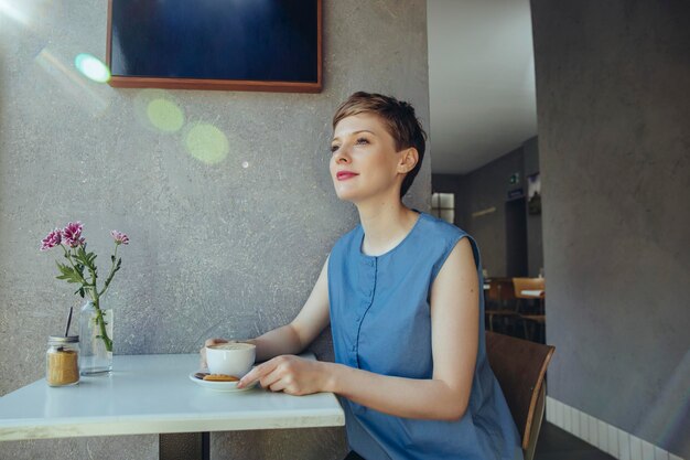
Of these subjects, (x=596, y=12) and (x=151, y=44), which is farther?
(x=596, y=12)

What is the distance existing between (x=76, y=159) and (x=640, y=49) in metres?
2.99

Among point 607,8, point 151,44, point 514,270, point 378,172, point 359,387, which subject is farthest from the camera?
point 514,270

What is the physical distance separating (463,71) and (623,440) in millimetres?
4222

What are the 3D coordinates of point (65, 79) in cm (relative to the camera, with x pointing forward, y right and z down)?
(160, -90, -48)

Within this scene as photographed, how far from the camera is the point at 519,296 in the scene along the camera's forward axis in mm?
6215

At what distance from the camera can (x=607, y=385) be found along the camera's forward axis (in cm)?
307

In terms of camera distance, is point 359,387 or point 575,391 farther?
point 575,391

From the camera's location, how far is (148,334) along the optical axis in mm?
1570

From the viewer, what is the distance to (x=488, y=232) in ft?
37.6

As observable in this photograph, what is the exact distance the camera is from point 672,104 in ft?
8.60

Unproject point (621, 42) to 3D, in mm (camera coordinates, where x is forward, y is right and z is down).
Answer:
(3029, 1692, -1148)

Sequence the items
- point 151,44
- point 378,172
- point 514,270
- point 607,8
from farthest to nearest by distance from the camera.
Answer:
point 514,270 > point 607,8 > point 151,44 > point 378,172

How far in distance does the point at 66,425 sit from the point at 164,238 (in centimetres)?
88

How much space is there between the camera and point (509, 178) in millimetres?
10398

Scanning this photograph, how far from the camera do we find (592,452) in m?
3.00

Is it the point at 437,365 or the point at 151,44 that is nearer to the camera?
the point at 437,365

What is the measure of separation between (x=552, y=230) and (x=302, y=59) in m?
2.82

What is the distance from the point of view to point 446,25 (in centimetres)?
456

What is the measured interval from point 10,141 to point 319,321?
3.70 ft

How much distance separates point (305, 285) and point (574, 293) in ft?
8.30

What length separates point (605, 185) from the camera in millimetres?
3174

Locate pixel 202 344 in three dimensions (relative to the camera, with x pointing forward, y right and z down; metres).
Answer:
(1.60, -0.46, 0.37)
